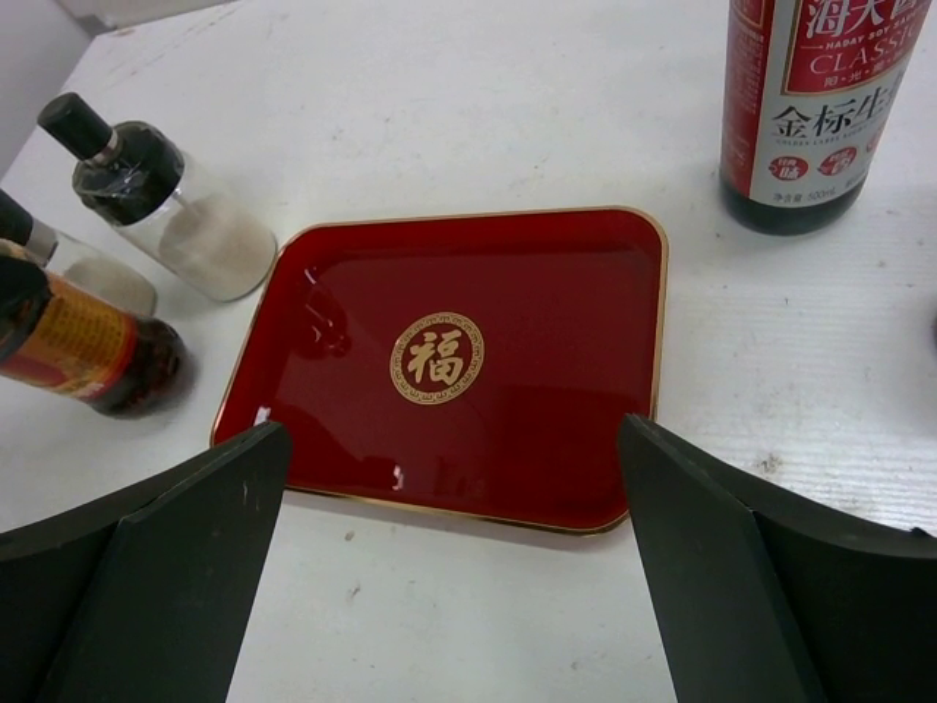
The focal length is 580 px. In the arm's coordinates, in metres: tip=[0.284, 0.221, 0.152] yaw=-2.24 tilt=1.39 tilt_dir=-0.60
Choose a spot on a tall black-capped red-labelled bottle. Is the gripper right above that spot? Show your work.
Tall black-capped red-labelled bottle: pixel (814, 66)
Spot straight below the gripper: (556, 528)
Offset right in the picture ≈ 0.123 m
Offset up in the picture ≈ 0.128 m
Picture right, in the arm's axes = (cos(yaw), sin(yaw)) = (cos(-2.24), sin(-2.24)) = (-0.620, -0.784)
Picture up, in the arm's axes = (-sin(yaw), cos(yaw)) = (0.784, -0.620)
Move = offset right * picture right + offset up * picture up = 0.123 * (-0.620, -0.784) + 0.128 * (0.784, -0.620) = (0.024, -0.176) m
Target = tip + move = (0.284, 0.221) + (0.024, -0.176) = (0.308, 0.045) m
Distance to move = sqrt(0.024^2 + (-0.176)^2) = 0.178 m
Lined up (within 0.02 m)? 0.178 >= 0.02, so no
